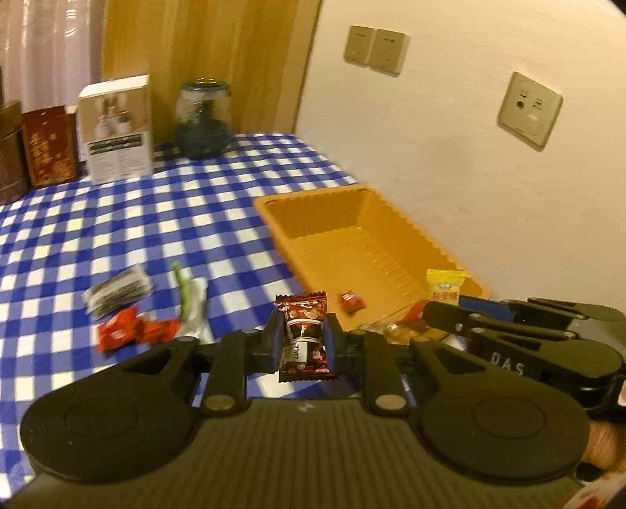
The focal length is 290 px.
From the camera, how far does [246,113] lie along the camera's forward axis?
69.2cm

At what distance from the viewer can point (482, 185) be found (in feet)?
1.28

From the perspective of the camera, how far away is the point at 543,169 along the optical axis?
29.4 cm

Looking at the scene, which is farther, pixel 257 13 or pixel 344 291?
pixel 257 13

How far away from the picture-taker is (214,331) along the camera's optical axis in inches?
11.67

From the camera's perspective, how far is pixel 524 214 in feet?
1.10

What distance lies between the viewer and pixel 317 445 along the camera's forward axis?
48 millimetres

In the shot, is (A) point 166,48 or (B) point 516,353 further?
(A) point 166,48

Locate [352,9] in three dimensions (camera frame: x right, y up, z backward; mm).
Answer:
(109, 540, -494)

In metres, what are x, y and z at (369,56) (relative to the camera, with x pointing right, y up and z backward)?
(0.135, 0.398, -0.503)

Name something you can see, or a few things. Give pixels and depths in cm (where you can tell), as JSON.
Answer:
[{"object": "silver-and-black packet", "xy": [117, 292], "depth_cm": 28.4}, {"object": "green strip", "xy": [184, 290], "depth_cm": 29.2}, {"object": "dark red snack packet", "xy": [305, 337], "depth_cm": 14.3}, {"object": "glass jar", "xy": [202, 118]}, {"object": "bench", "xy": [117, 227], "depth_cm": 38.8}, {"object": "orange tray", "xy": [313, 204], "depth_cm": 43.0}]

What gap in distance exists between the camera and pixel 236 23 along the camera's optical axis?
51.0cm

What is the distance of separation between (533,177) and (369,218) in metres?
0.28

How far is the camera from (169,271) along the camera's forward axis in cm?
34.8

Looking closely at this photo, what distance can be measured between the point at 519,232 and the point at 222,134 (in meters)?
0.59

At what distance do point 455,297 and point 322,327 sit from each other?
11.7 centimetres

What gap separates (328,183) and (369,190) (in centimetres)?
14.6

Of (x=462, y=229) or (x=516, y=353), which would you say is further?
(x=462, y=229)
